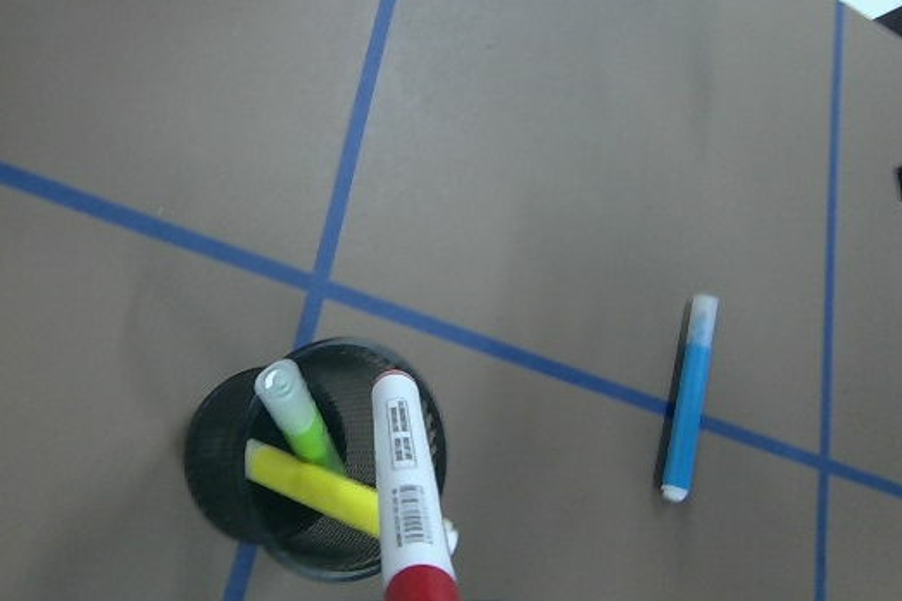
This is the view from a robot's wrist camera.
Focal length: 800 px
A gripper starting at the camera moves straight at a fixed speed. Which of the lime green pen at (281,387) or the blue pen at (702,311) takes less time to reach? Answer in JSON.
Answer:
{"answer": "the lime green pen"}
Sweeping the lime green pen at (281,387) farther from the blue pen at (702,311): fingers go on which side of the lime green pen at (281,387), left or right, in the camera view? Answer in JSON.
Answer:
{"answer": "right"}
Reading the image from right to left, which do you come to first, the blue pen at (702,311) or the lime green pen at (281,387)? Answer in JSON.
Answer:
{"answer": "the blue pen"}
